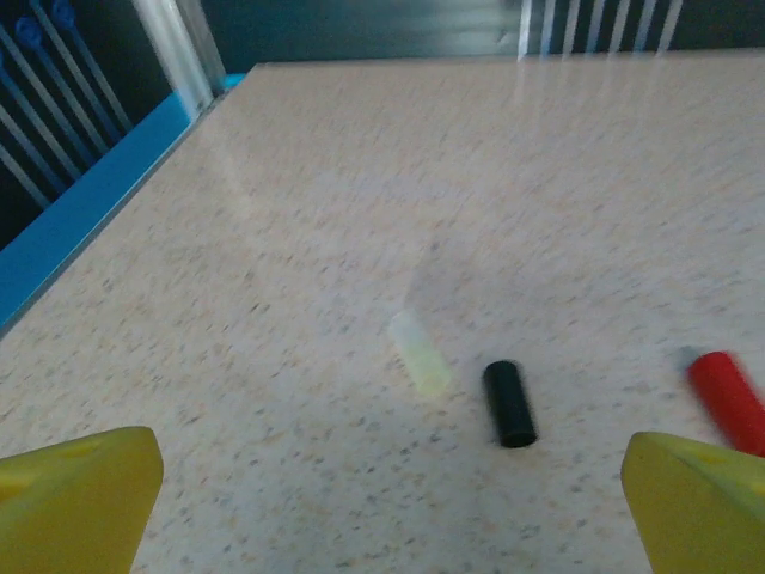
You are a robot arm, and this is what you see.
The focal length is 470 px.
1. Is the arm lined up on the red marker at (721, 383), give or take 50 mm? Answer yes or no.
No
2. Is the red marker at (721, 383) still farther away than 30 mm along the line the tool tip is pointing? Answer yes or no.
Yes
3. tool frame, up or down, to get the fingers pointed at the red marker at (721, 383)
Down
